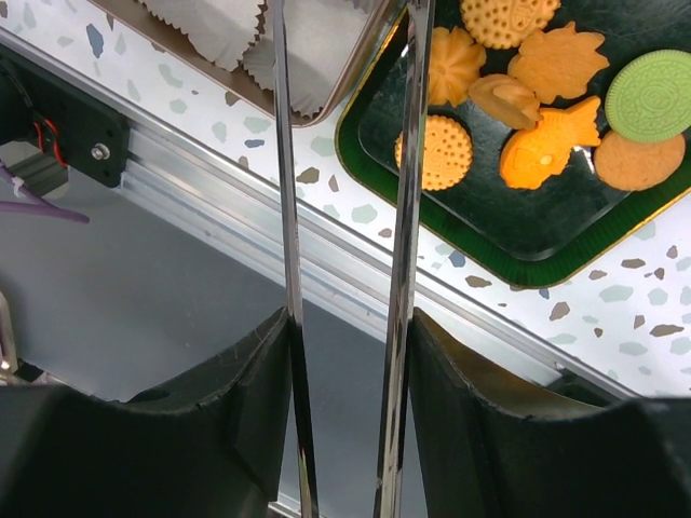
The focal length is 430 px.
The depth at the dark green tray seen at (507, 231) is 295 millimeters.
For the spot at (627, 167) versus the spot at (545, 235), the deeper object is the spot at (545, 235).
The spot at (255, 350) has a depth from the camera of 101 millimeters.
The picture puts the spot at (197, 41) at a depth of 242 millimeters.
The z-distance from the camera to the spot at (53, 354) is 586 millimeters.
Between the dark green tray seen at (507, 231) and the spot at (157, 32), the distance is 247 millimeters.
